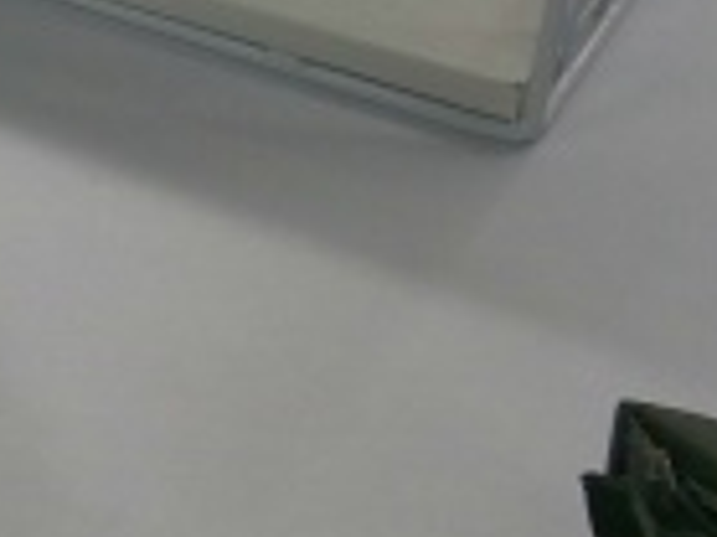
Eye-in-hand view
What's nearer the camera in this picture, point 74,338 or point 528,152? point 74,338
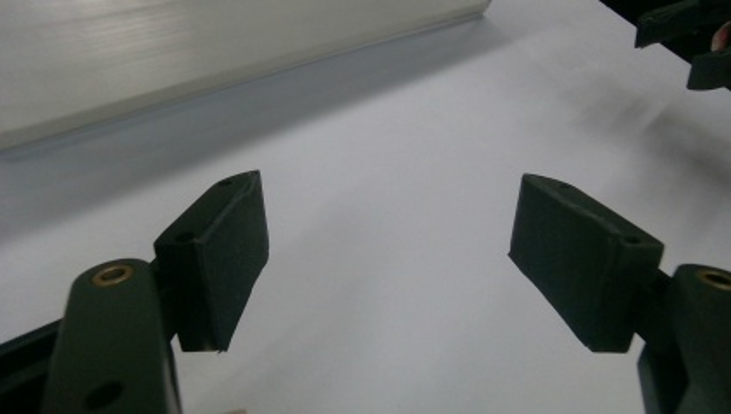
What's nearer the camera in this picture, point 540,266 or point 674,195? point 540,266
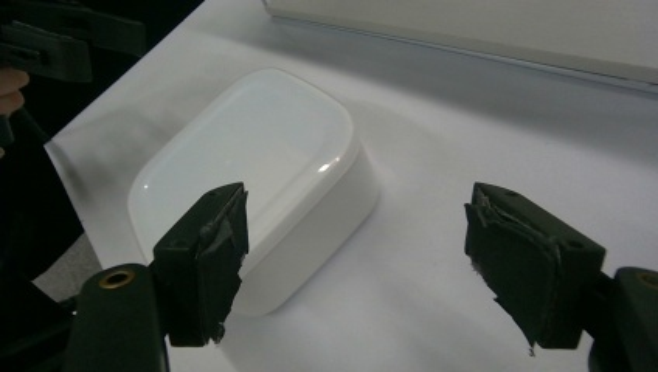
What's nearer the camera in this picture, point 183,90 or point 425,196? point 425,196
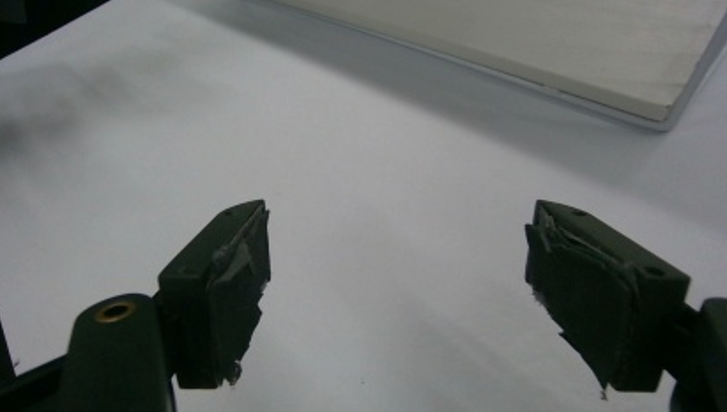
What's nearer the camera in this picture, point 220,363 or point 430,92? point 220,363
